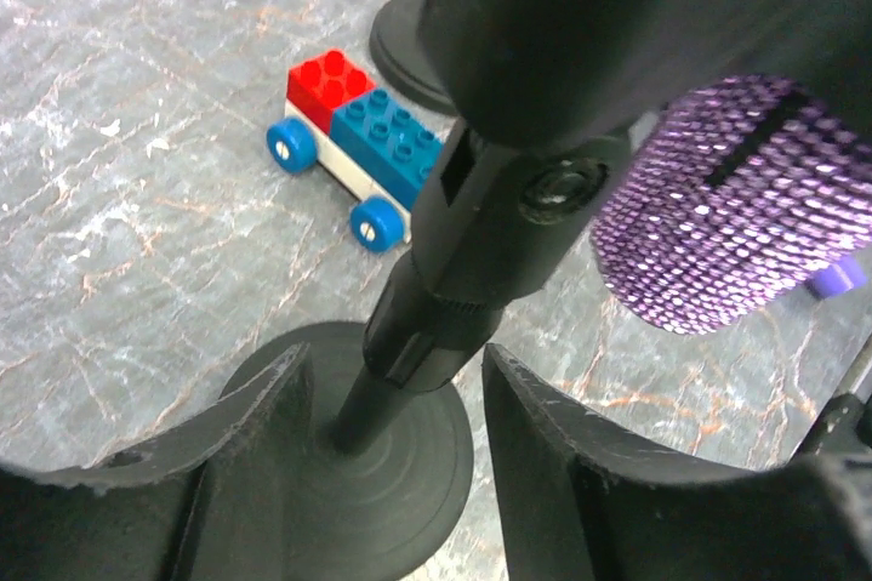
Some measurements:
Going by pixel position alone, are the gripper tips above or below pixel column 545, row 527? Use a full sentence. The gripper tips appear above pixel column 545, row 527 in the photo.
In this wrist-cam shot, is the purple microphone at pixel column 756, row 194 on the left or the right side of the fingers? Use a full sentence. Aligning the TCP with the purple microphone at pixel column 756, row 194 requires a shift to the right.
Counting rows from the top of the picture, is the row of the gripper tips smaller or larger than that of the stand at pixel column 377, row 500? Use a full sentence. The row number is smaller for the gripper tips.
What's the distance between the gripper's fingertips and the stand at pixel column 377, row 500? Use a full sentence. The distance from the fingertips to the stand at pixel column 377, row 500 is 0.079 metres.
